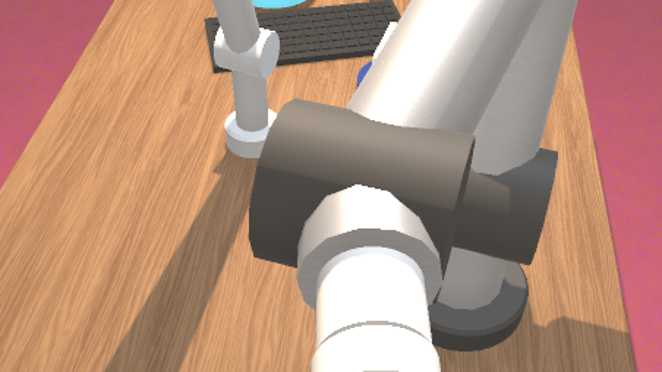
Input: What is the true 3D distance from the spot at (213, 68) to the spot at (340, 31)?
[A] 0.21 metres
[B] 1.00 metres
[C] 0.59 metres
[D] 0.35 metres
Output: A
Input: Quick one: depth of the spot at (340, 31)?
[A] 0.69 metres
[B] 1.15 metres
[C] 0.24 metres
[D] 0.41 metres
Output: B
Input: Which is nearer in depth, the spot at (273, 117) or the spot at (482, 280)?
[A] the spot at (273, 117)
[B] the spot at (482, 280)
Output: B
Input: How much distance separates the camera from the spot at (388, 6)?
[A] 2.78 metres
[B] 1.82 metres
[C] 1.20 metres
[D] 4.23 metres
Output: C
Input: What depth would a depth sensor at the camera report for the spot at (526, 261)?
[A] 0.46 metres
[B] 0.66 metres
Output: B
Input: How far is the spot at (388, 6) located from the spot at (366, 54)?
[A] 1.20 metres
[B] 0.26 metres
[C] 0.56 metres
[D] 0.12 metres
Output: D
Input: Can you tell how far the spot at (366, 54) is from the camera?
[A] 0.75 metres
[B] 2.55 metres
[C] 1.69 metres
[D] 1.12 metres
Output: D
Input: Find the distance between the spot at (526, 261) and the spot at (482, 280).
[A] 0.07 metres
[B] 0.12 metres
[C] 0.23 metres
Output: A
